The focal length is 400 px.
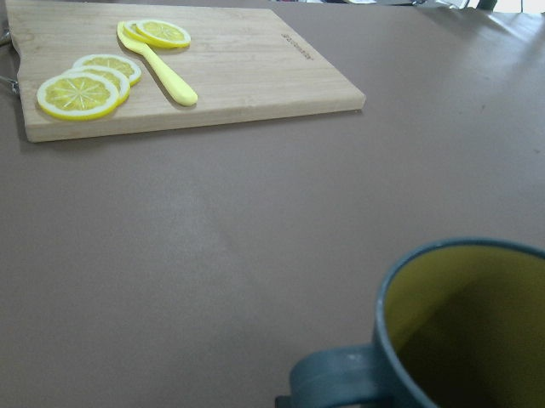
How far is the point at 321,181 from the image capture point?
34.0cm

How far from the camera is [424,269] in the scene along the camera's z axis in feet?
0.479

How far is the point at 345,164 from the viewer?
1.199ft

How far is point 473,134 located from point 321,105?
7.53 inches

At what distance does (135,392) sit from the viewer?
0.192 meters

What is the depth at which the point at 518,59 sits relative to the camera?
28.03 inches

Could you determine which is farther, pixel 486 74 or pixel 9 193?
pixel 486 74

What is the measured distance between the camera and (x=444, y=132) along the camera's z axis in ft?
1.489

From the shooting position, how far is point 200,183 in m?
0.307

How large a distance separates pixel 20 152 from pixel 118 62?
0.424ft

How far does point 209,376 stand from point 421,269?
124 millimetres

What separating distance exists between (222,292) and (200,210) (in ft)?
0.230

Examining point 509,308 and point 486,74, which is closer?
point 509,308

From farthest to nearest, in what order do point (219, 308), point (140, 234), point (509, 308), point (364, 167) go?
point (364, 167)
point (140, 234)
point (219, 308)
point (509, 308)

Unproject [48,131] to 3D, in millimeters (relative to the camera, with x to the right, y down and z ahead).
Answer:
(-167, -56, 296)

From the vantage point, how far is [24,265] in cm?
22.7

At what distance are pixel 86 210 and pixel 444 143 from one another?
0.363 meters

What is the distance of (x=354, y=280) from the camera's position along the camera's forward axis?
271mm

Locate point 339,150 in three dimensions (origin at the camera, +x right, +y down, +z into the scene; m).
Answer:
(0.063, -0.053, 0.379)

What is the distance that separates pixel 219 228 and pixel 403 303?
0.155 meters

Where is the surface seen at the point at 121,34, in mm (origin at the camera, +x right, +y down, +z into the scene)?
(-157, -178, 409)

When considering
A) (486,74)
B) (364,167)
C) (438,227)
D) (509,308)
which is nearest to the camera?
(509,308)

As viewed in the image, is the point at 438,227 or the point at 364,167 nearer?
the point at 438,227
